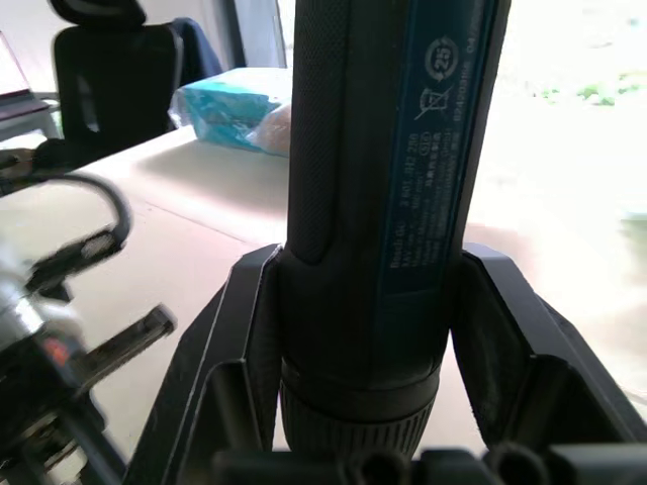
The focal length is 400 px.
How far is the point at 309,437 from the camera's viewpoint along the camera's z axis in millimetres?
88

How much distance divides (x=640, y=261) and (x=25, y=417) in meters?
0.393

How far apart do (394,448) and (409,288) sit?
0.040 m

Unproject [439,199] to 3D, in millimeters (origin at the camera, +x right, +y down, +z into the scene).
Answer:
(19, -7, 65)

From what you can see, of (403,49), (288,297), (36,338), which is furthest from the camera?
(36,338)

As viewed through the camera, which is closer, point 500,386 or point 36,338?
point 500,386

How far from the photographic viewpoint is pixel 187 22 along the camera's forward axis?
1036 mm

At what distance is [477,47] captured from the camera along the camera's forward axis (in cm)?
5.9

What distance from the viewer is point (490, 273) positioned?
7.0 centimetres

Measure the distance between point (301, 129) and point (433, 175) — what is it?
2.3 centimetres

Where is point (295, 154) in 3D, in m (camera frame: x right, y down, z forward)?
(-0.005, -0.015, 0.070)

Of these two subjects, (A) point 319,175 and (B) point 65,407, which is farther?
(B) point 65,407

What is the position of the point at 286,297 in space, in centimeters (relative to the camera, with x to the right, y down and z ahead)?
(-0.8, 1.2, 8.0)

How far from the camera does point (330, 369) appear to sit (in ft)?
0.256

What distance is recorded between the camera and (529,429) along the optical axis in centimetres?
6.2

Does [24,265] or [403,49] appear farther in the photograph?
[24,265]

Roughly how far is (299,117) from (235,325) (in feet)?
0.119

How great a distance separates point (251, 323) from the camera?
64 mm

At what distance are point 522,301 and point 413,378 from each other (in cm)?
2.7

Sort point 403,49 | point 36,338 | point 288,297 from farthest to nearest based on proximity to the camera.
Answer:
point 36,338 → point 288,297 → point 403,49

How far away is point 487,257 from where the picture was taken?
0.075m

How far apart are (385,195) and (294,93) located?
2.4 centimetres

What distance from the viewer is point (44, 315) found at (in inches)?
5.59
